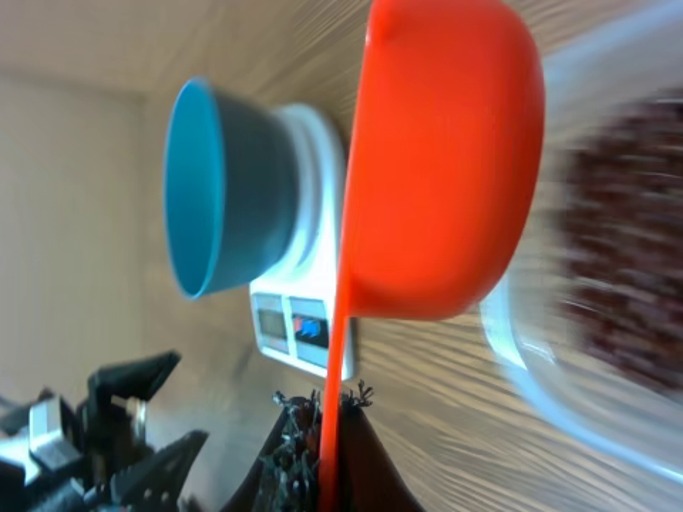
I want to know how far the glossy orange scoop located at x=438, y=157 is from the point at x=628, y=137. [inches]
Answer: 3.9in.
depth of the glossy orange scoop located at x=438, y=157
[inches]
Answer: 3.2in.
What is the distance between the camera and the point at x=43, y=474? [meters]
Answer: 0.398m.
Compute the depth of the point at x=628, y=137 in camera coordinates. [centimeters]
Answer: 14.5cm.
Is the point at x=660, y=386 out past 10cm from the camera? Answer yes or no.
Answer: Yes.
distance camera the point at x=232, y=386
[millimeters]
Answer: 567mm.
